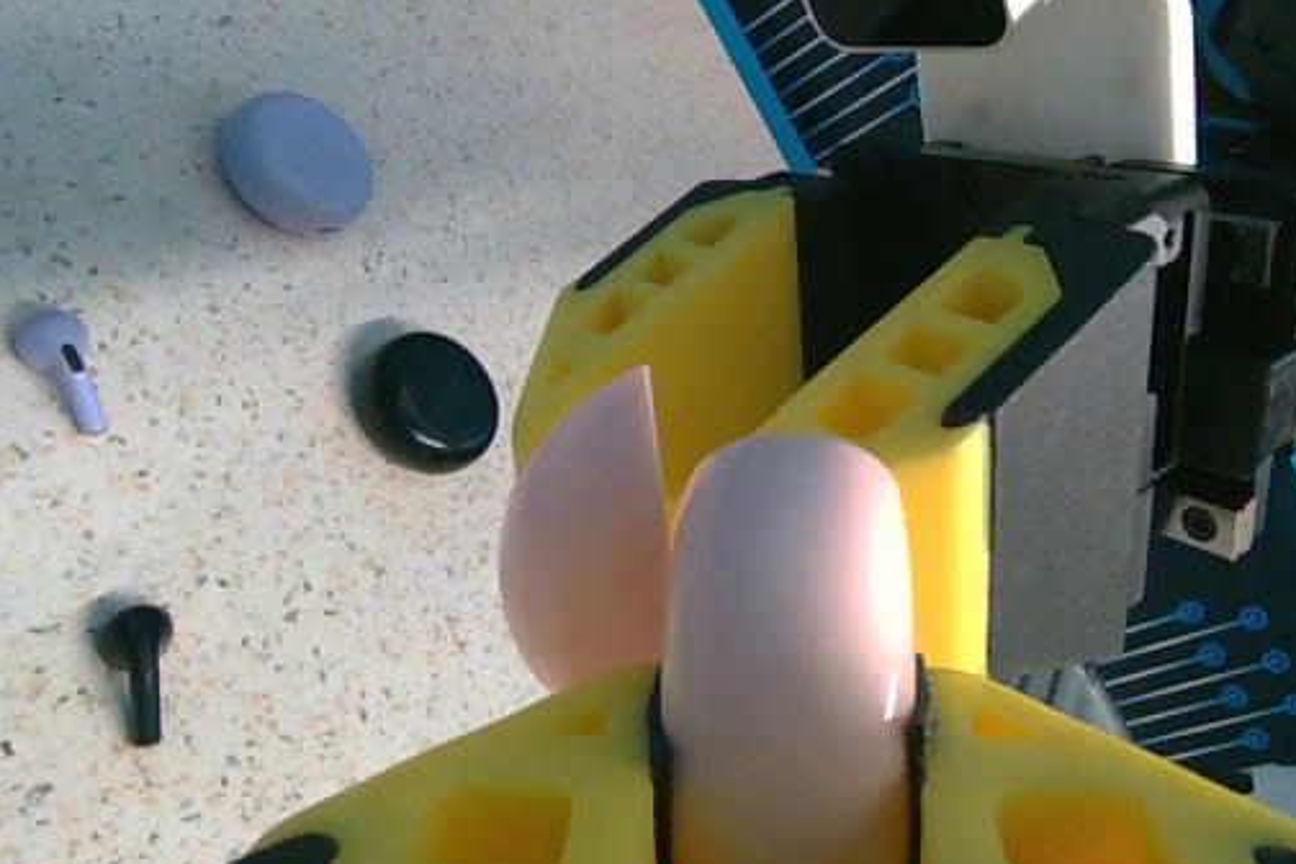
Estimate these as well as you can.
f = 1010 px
A gripper closing on the closed black case near (428,399) needs an opening of about 45 millimetres.
The closed black case near (428,399) lies at roughly 325 millimetres from the camera.
In the comparison between the pale pink charging case near (793,646) and the lavender case near (297,163), the closer to the camera is the pale pink charging case.
